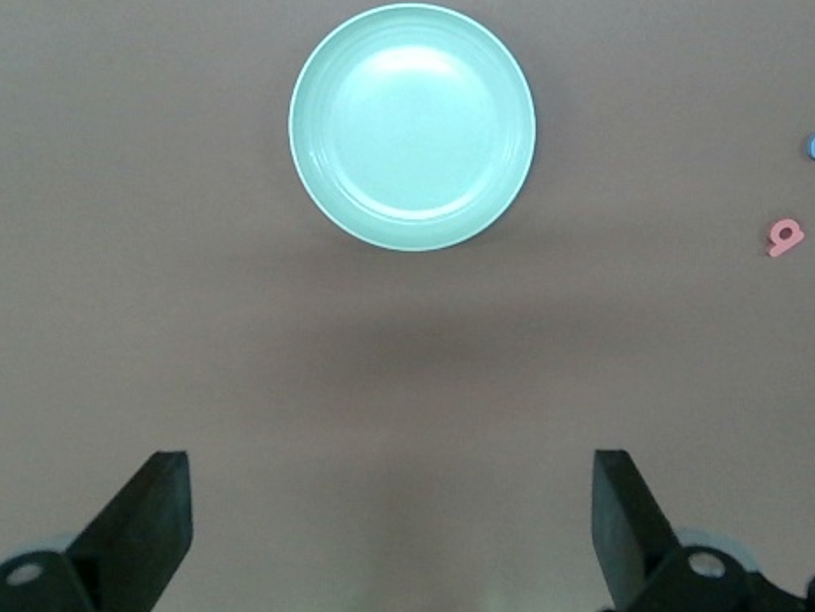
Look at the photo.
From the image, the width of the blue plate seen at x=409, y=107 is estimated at 19.5 cm.
